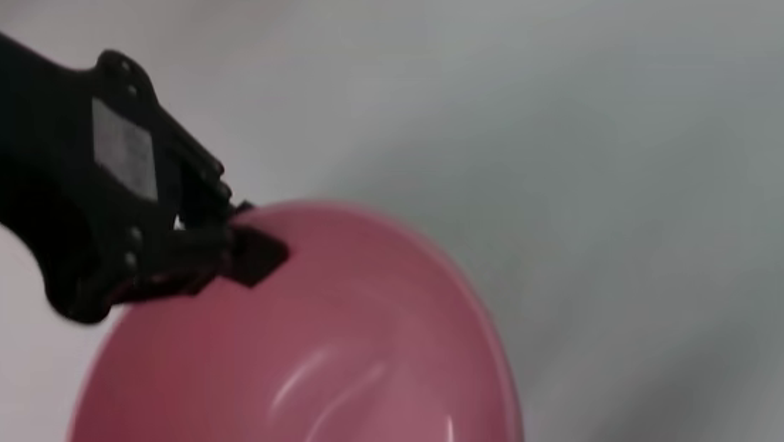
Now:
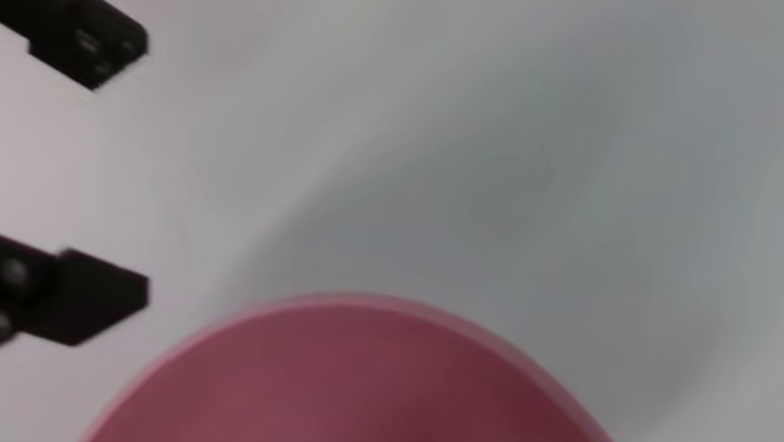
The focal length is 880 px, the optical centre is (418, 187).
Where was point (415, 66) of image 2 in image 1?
[496, 189]
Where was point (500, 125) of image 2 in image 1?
[564, 233]
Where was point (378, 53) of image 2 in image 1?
[468, 180]
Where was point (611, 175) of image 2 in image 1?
[653, 270]
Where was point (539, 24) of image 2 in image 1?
[591, 154]
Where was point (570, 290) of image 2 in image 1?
[625, 362]
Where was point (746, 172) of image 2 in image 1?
[761, 265]
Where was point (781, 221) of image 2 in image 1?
out of view
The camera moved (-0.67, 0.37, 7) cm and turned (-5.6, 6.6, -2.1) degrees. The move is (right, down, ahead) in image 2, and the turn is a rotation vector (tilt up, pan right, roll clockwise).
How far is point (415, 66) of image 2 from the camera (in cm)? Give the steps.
In image 1: (496, 189)
Lens distortion: small
Corrected for the turn = (496, 189) rotated by (5.6, -6.6, 2.1) degrees = (396, 104)
Disparity in y = 104 - 66 = 38 px
Pixels from centre = 104 - 187 = -83 px
Depth = (focal length * move down - pixels from centre * move ahead) / disparity = (880 * 0.37 - (-83) * 7) / 38 = (325.6 - (-581)) / 38 = 906.6 / 38 = 23.9 cm
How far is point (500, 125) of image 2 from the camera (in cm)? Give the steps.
In image 1: (564, 233)
Lens distortion: small
Corrected for the turn = (564, 233) rotated by (5.6, -6.6, 2.1) degrees = (461, 150)
Disparity in x = 461 - 500 = -39 px
Pixels from centre = 461 - 418 = 43 px
Depth = (focal length * move right - pixels from centre * move ahead) / disparity = (880 * (-0.67) - 43 * 7) / (-39) = (-589.6 - 301) / (-39) = -890.6 / (-39) = 22.8 cm
